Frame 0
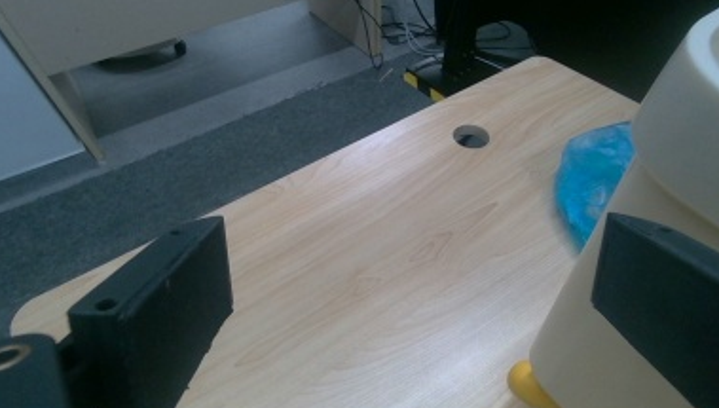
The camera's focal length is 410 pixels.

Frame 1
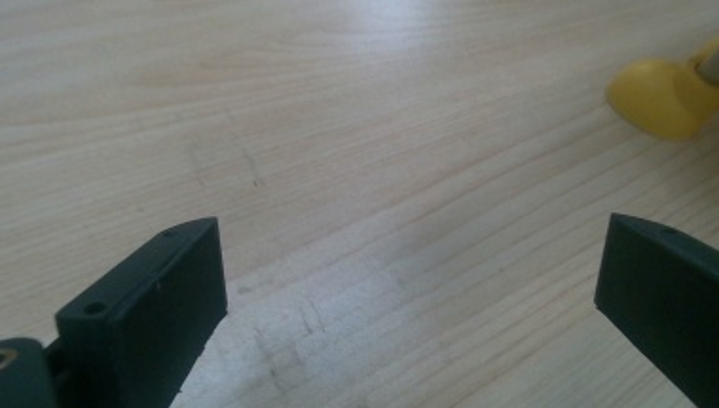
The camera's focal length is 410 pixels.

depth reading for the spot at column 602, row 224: 17.3 cm.
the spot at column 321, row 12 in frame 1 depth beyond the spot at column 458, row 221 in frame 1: 5.3 cm.
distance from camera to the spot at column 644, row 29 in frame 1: 24.0 cm.
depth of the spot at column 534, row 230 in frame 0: 45.2 cm.
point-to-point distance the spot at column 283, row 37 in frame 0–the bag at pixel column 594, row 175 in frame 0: 175.4 cm.
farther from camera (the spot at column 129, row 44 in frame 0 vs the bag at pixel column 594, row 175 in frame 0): The spot at column 129, row 44 in frame 0.
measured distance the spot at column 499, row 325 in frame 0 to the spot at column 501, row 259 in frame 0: 7.5 cm.
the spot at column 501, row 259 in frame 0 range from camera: 42.8 cm.
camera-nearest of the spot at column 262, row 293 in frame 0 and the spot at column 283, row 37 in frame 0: The spot at column 262, row 293 in frame 0.
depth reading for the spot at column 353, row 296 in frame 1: 14.9 cm.
